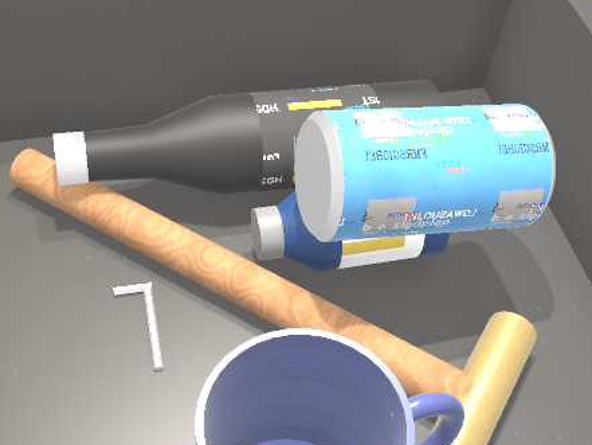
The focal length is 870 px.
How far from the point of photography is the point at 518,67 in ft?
1.893

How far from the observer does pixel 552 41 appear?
531mm

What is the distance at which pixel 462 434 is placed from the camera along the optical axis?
426 mm

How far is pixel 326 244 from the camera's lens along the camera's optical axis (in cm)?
48.0

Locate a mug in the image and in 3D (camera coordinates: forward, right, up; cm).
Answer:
(308, 442), at (44.1, 0.6, -11.2)

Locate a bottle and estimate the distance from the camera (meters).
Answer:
(223, 139), 0.494 meters

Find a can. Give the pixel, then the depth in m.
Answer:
(422, 170), 0.420 m

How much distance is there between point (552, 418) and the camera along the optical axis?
465mm

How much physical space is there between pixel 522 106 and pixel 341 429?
0.628 ft

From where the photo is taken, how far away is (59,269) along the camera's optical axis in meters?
0.502

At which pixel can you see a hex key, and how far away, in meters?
[151, 317], 0.481 meters

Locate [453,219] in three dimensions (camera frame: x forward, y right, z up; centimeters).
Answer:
(43.9, 7.9, 0.1)

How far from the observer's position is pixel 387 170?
41.5 centimetres

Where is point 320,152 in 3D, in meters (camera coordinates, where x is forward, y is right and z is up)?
(0.423, 0.012, 0.034)

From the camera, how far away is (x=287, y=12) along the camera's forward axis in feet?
1.765
